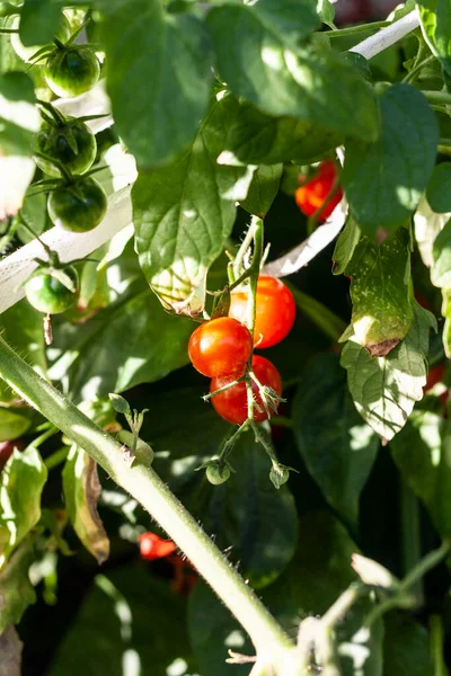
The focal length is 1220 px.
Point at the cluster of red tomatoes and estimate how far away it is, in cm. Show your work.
Pixel: (237, 349)
Edge pixels: (221, 417), (268, 276)
Size in pixels = √((268 - 221)² + (417 - 276)²) = 149 px
True size ≈ 6.4 cm
Depth = focal length · true size / size in pixels = 1220 · 6.4 / 149 = 52.4 cm
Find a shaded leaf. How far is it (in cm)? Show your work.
Pixel: (188, 214)
Edge pixels: (164, 302), (222, 99)
Size in pixels = √((222 - 164)² + (302 - 99)²) = 211 px
True size ≈ 8.0 cm
Depth = focal length · true size / size in pixels = 1220 · 8.0 / 211 = 46.3 cm
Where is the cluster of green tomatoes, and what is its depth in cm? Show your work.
Pixel: (63, 159)
Edge pixels: (63, 15), (63, 310)
Size in pixels = 310 - 15 = 295 px
True size ≈ 11.1 cm
Depth = focal length · true size / size in pixels = 1220 · 11.1 / 295 = 45.9 cm
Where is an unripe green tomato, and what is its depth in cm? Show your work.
Pixel: (65, 147)
Edge pixels: (33, 147), (96, 148)
Size in pixels = √((96 - 33)² + (148 - 147)²) = 63 px
True size ≈ 2.4 cm
Depth = focal length · true size / size in pixels = 1220 · 2.4 / 63 = 46.5 cm
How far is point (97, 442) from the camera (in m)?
0.49
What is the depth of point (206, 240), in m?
0.46
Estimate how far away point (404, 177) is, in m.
0.43
